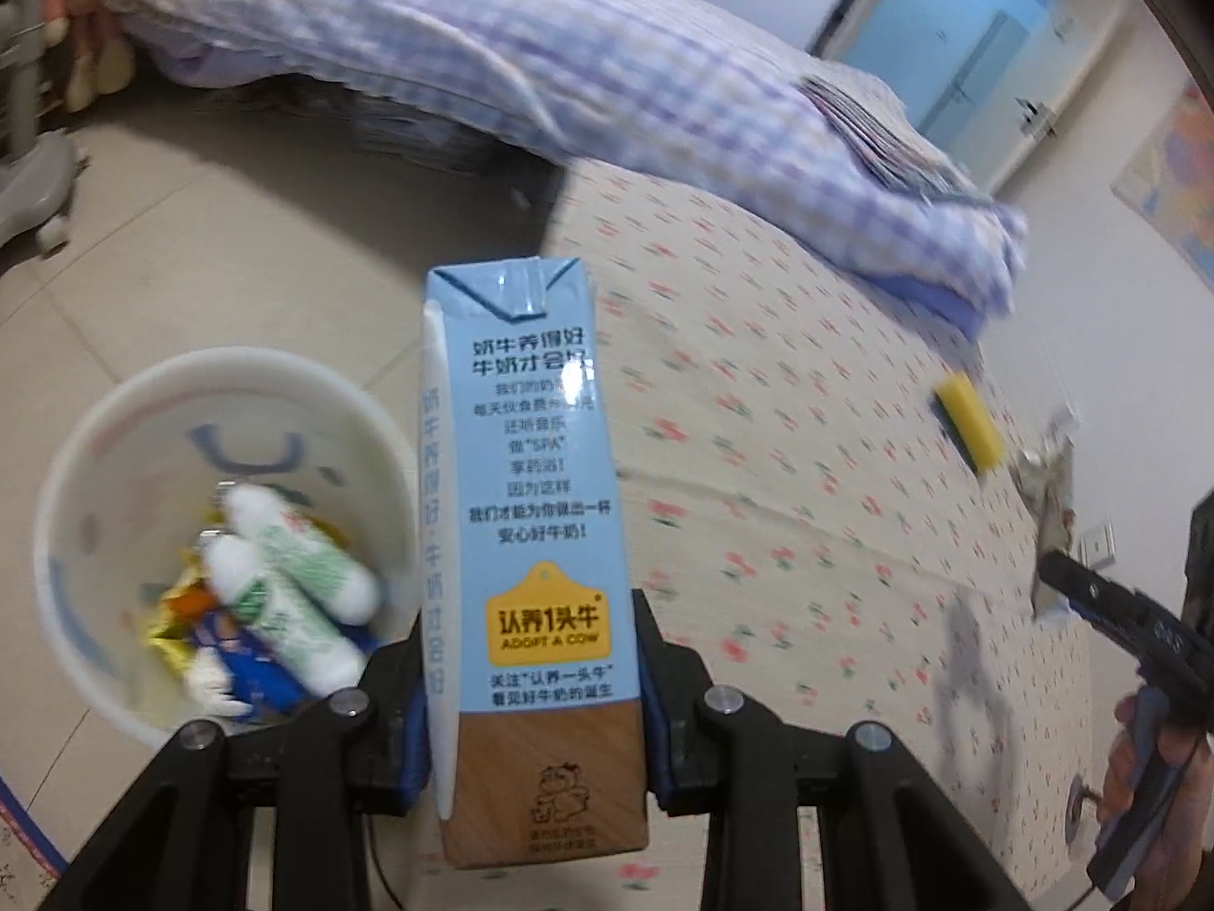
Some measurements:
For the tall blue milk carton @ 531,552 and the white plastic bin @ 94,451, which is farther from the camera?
white plastic bin
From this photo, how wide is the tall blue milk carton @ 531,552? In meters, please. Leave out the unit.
0.035
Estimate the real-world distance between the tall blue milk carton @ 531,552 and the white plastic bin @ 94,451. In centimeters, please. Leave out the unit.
22.2
